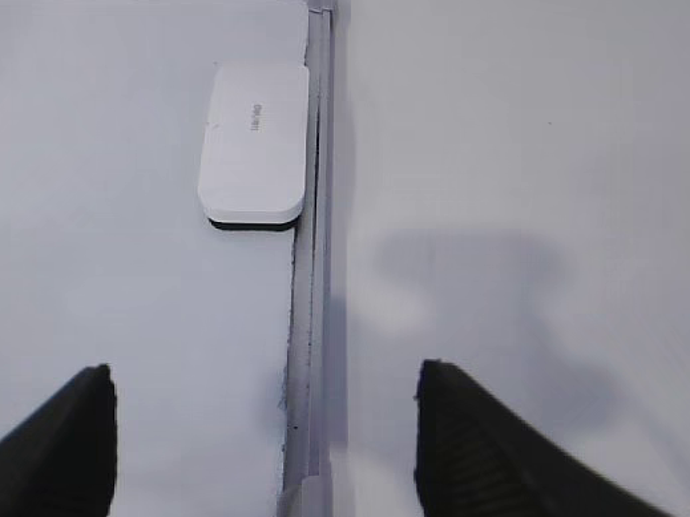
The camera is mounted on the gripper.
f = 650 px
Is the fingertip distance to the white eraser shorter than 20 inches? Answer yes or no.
yes
